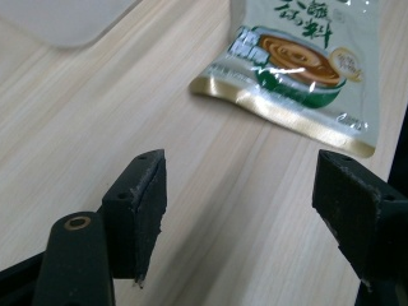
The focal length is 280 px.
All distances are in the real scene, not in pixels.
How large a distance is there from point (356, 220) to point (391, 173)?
0.720 ft

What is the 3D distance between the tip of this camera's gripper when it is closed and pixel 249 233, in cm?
4.9

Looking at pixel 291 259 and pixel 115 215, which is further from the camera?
pixel 291 259

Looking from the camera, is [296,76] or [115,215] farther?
[296,76]

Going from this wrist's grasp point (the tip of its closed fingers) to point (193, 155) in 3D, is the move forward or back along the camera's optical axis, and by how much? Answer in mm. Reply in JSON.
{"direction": "forward", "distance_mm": 46}

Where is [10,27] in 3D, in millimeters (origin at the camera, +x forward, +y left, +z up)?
(175, 119, 77)

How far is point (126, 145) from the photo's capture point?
156 mm

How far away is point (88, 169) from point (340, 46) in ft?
0.61

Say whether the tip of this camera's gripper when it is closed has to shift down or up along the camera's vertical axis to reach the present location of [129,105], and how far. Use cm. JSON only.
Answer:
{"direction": "up", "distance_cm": 3.6}

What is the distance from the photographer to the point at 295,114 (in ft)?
0.56

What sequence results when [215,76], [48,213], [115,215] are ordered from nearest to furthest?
[115,215]
[48,213]
[215,76]

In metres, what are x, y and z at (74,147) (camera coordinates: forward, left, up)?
(0.152, 0.070, 0.003)

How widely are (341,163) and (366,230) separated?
22 mm

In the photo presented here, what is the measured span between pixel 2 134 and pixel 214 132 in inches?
4.49

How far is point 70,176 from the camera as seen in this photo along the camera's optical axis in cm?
14.6

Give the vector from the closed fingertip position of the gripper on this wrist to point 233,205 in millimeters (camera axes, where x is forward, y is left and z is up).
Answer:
(38, -2, -21)

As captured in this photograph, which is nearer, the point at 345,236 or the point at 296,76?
the point at 345,236

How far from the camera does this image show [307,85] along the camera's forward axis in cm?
16.9

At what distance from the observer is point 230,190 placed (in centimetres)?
15.4

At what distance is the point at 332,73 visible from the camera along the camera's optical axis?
0.18 m

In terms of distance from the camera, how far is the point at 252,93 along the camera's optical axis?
165mm

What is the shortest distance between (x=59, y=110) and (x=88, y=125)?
0.02 meters

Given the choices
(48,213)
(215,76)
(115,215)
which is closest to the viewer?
(115,215)

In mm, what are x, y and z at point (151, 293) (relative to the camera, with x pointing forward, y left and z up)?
(131, 25, -66)

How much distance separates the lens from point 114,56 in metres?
0.18

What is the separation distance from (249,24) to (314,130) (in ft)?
0.26

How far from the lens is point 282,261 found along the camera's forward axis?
0.14 m
